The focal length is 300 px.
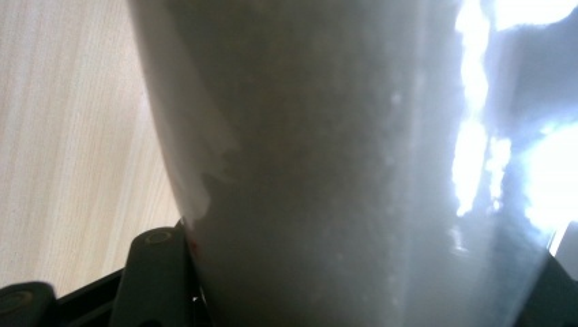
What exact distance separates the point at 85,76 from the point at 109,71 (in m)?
0.018

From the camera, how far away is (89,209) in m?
0.203

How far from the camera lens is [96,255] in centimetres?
22.0

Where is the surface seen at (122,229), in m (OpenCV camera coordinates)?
(-0.135, 0.054, 0.239)

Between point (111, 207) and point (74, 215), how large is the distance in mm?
31

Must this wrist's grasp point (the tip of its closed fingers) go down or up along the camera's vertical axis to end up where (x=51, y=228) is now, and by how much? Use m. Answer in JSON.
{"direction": "down", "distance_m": 0.033}

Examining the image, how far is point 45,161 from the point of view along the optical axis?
166 mm

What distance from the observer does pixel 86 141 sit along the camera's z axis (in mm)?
188

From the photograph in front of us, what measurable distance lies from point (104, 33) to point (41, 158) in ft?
0.270

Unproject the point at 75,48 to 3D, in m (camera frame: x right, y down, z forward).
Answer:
(-0.120, -0.065, 0.165)

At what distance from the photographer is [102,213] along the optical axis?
21.6 cm

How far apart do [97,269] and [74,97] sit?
0.433 ft

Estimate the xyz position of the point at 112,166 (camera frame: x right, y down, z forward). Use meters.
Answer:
(-0.127, 0.003, 0.213)

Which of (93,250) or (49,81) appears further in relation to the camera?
(93,250)

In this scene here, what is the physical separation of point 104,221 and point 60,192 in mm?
48

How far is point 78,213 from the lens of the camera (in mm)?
195

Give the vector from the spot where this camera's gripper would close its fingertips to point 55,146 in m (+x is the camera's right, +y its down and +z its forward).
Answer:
(-0.143, -0.016, 0.056)

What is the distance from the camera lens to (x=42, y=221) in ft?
0.568

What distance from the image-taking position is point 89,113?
18.4 cm

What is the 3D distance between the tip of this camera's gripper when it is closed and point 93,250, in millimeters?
193

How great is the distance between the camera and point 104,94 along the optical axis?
19.1 centimetres
